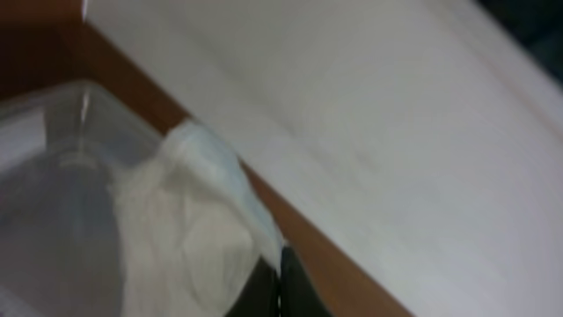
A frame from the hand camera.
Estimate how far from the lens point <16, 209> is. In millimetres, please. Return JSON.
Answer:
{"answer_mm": 292}
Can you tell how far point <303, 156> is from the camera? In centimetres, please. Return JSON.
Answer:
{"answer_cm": 46.4}
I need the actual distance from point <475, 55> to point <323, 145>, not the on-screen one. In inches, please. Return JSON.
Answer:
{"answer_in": 8.6}
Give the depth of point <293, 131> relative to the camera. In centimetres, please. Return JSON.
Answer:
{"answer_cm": 44.8}
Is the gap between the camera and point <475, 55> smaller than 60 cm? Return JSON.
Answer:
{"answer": true}
